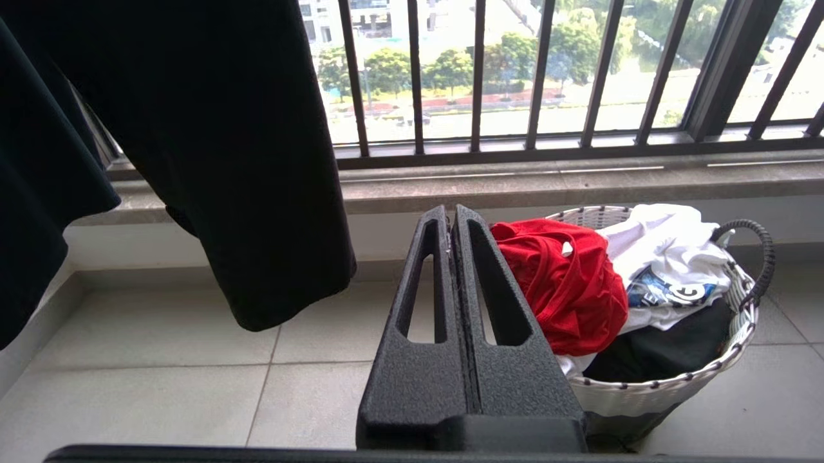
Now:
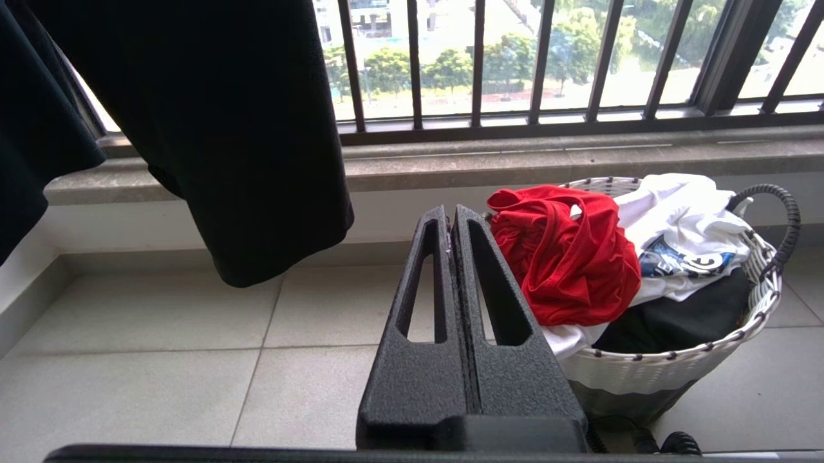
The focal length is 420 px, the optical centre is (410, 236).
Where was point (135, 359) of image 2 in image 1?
[149, 374]
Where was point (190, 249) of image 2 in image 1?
[199, 267]
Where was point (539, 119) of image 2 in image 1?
[536, 144]
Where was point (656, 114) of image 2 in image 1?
[648, 140]
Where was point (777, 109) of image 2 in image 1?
[764, 135]
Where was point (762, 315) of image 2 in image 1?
[739, 346]
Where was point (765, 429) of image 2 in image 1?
[749, 444]
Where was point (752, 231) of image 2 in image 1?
[733, 263]
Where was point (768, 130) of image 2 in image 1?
[756, 154]
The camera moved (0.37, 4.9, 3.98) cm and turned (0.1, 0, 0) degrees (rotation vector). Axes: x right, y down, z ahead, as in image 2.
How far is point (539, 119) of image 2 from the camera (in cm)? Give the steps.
Same point in image 1: (536, 144)
Lens distortion: small
Corrected for the turn = (536, 144) rotated by (-0.1, 0, 0) degrees = (536, 145)
Parallax in y = 145 - 119 = 26 px
Pixels from centre = 145 - 236 = -91 px
Depth = (focal length * move down - pixels from centre * move ahead) / parallax = (420 * 4.9 - (-91) * 3.98) / 26 = (2058 - (-362.18)) / 26 = 2420.18 / 26 = 93.1 cm
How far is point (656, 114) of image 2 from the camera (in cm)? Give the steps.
Same point in image 1: (648, 140)
Lens distortion: small
Corrected for the turn = (648, 140) rotated by (-0.1, 0, 0) degrees = (648, 141)
Parallax in y = 141 - 114 = 27 px
Pixels from centre = 141 - 236 = -95 px
Depth = (focal length * move down - pixels from centre * move ahead) / parallax = (420 * 4.9 - (-95) * 3.98) / 27 = (2058 - (-378.1)) / 27 = 2436.1 / 27 = 90.2 cm
